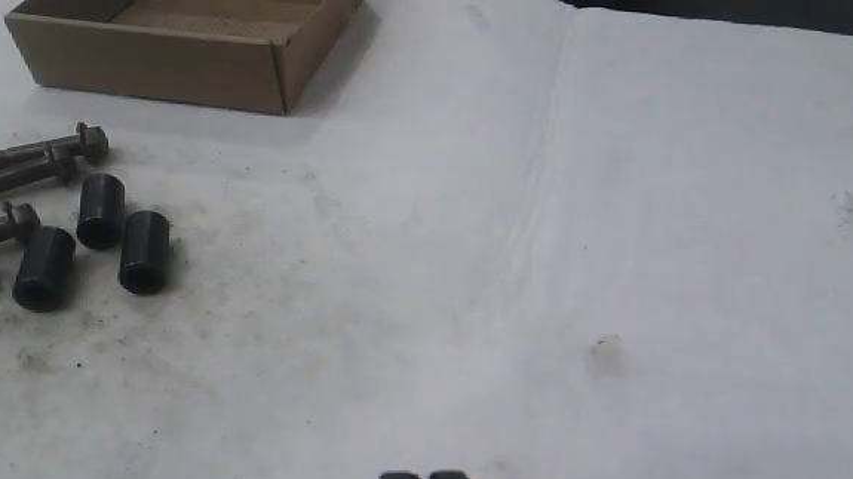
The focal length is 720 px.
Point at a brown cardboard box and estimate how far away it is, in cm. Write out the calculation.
Position in the image: (249, 55)
Opposite edges: (24, 57), (324, 57)
Size in pixels = 324 − 24 = 300 px
Real size ≈ 16.2 cm
Depth = focal length × real size / size in pixels = 720 × 16.2 / 300 = 38.9 cm
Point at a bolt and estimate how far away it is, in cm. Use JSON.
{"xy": [91, 144], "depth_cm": 35.4}
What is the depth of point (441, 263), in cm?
31.3
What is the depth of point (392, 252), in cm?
31.8
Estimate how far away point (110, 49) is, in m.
0.38
